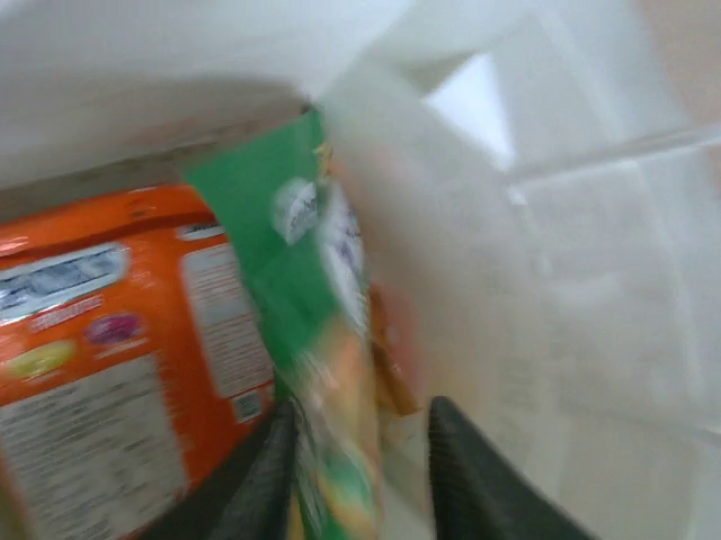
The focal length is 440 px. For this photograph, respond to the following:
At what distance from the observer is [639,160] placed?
99mm

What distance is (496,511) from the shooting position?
59mm

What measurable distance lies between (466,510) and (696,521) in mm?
82

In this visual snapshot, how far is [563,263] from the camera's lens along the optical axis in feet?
0.44

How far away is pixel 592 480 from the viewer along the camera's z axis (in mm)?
134

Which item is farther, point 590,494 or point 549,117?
point 590,494

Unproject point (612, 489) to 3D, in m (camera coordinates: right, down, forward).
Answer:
(0.076, 0.066, 0.128)

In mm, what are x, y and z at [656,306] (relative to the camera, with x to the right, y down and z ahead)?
(77, 10, 112)

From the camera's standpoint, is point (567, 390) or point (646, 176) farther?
point (567, 390)

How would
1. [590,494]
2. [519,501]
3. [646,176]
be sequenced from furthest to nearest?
[590,494], [646,176], [519,501]

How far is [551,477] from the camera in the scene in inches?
5.77

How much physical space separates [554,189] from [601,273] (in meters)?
0.03

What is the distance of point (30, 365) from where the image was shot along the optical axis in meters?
0.13

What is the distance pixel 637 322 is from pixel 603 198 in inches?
1.40

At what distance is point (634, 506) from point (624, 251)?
0.236 ft

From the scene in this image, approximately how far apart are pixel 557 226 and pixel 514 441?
8.5 cm

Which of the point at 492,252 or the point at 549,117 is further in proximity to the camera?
the point at 492,252

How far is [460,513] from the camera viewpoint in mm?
73

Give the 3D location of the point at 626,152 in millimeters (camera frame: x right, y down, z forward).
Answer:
(63, -27, 100)

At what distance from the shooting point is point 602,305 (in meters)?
0.13

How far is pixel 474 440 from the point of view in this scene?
0.08 m

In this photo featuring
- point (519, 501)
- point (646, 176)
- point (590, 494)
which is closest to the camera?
point (519, 501)
